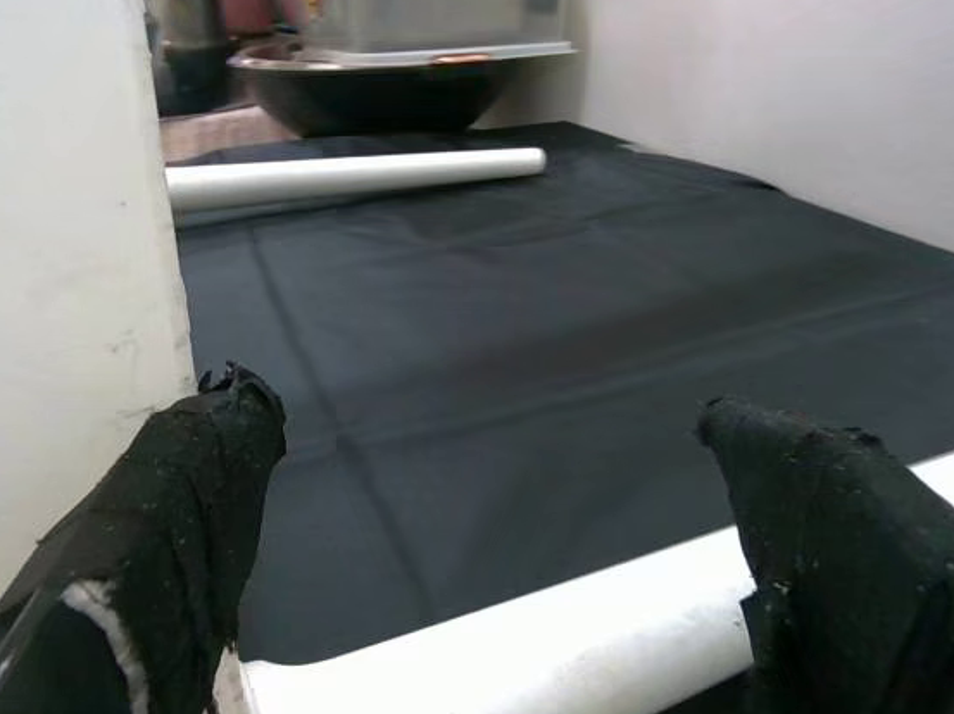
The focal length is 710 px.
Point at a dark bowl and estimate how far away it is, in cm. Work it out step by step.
Pixel: (318, 97)
Opposite edges: (248, 85), (489, 105)
Span in pixels = sqrt((489 - 248)^2 + (105 - 85)^2) = 242 px
Real span: about 29.6 cm
Distance from the camera = focal length * real span / span in pixels = 710 * 29.6 / 242 = 86.8 cm
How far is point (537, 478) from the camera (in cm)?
27.0
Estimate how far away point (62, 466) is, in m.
0.090
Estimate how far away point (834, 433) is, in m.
0.081
